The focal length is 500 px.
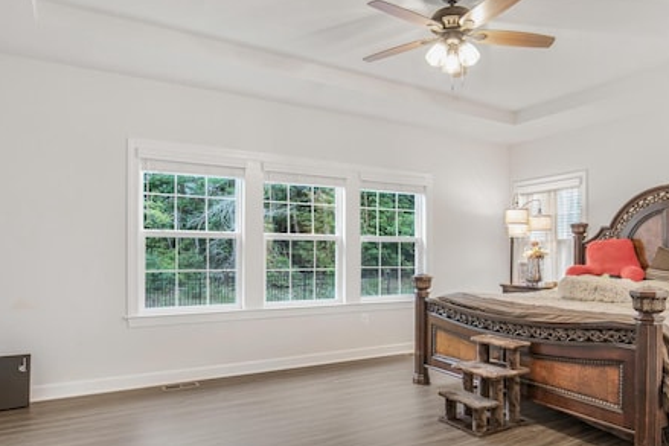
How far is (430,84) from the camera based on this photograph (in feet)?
16.2

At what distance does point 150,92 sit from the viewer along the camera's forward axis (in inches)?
184

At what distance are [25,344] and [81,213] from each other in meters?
1.11

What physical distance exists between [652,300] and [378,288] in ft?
11.5

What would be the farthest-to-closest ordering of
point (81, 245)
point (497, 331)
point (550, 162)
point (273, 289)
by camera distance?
point (550, 162) → point (273, 289) → point (81, 245) → point (497, 331)

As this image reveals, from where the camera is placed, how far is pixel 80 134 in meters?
4.42

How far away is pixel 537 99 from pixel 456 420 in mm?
3584

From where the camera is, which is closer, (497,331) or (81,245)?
(497,331)

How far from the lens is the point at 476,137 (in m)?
6.30

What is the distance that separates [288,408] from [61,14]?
314 cm

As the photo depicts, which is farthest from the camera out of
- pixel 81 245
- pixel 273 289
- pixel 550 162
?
pixel 550 162

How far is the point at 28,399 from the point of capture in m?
3.98

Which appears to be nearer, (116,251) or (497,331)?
(497,331)

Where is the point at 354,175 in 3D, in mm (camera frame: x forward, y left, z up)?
(5570, -235, 511)

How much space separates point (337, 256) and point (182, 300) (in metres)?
1.66

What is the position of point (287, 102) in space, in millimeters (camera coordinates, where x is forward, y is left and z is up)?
(5203, 453, 1198)

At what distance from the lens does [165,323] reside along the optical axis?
4.60m

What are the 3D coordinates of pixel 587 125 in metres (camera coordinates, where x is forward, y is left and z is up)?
(5.59, -2.93, 1.13)

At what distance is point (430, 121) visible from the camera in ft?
18.6

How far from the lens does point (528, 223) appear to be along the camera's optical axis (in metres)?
5.87

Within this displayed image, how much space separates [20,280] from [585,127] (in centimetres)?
578

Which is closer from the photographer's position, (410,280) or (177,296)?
(177,296)

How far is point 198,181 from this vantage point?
4902 millimetres
